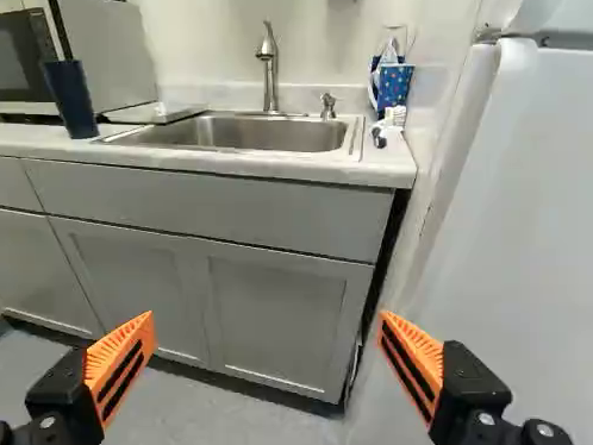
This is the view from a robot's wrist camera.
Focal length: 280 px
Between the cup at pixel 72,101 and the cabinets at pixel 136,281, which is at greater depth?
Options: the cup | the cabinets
the cabinets
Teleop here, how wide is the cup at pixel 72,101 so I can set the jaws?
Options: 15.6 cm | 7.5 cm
7.5 cm
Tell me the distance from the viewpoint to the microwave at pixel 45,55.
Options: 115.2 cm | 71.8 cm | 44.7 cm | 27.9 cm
71.8 cm
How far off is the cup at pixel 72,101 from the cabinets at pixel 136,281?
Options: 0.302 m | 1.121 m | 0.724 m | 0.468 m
0.468 m
